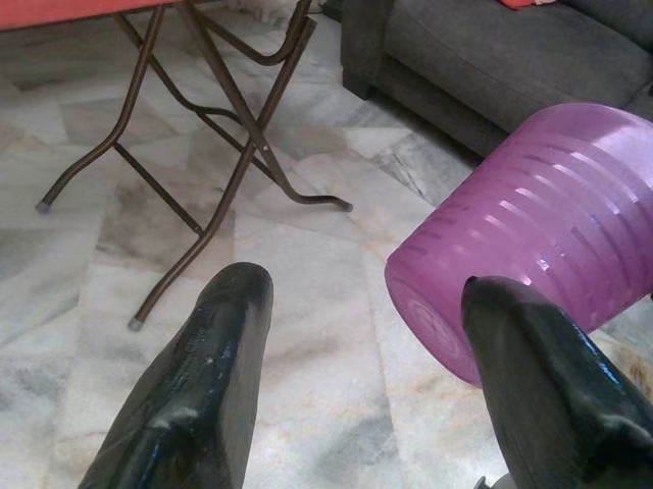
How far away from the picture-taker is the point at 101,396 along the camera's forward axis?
29.79 inches

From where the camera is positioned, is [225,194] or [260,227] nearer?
[225,194]

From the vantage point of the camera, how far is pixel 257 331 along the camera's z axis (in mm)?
81

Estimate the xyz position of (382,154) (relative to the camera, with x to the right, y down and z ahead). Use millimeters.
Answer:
(141, -289, 1316)

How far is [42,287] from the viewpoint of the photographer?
854 millimetres

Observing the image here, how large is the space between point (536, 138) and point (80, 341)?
2.989ft

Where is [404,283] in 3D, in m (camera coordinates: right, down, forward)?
(0.021, 0.012, 0.133)

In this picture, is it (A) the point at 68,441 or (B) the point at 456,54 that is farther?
(B) the point at 456,54

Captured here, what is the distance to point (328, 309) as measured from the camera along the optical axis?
93.8 cm

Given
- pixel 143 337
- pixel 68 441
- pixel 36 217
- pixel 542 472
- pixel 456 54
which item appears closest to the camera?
pixel 542 472

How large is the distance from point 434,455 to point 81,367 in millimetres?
693

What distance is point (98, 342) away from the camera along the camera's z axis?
2.661 feet

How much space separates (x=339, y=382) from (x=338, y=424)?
0.081m

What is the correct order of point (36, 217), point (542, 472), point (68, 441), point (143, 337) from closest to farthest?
point (542, 472) < point (68, 441) < point (143, 337) < point (36, 217)

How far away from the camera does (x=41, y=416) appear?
0.724 m

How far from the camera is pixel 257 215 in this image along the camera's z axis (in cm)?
106.7

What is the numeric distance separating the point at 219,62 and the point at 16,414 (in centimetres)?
69.7

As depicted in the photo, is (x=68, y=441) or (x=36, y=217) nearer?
(x=68, y=441)

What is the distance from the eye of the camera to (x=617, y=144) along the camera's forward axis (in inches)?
4.87

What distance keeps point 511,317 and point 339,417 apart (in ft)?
2.592

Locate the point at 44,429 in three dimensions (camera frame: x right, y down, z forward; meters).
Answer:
(-0.512, 0.320, 0.713)

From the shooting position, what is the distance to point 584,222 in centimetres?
11.9

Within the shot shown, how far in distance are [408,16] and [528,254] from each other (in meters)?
1.198
